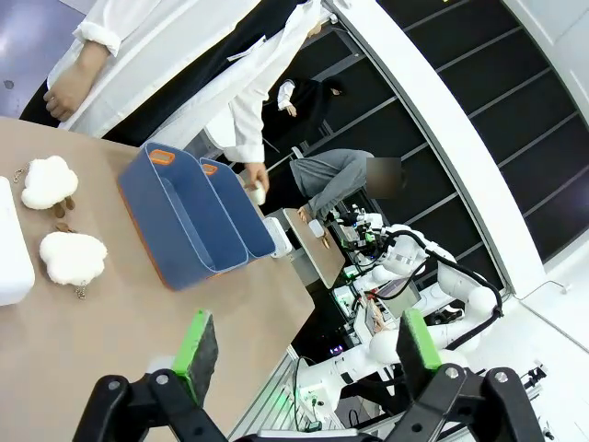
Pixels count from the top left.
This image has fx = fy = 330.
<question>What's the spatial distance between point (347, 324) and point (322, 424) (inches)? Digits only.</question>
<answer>44.9</answer>
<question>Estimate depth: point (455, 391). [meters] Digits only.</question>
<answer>0.080</answer>
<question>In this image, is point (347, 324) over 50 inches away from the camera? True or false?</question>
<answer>true</answer>
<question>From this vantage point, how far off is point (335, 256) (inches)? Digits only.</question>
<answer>103.6</answer>
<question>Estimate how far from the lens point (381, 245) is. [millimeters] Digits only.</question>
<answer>1180</answer>
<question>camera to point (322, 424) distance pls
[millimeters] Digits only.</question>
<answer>975</answer>
